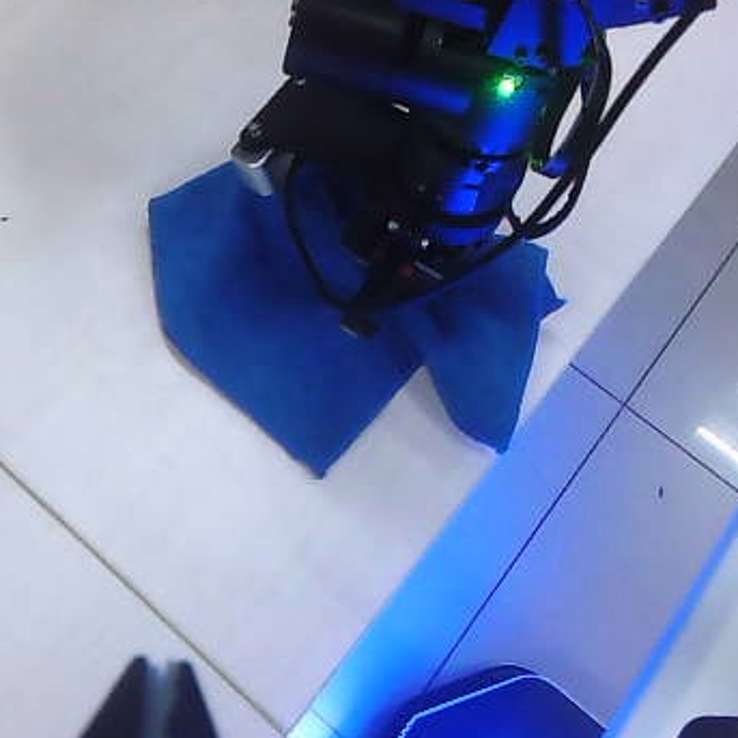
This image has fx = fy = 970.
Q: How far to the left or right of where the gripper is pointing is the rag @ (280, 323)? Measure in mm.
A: Right by 20 millimetres
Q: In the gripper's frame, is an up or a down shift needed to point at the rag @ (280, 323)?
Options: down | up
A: down
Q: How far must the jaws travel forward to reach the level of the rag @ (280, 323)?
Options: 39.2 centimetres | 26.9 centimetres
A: 39.2 centimetres
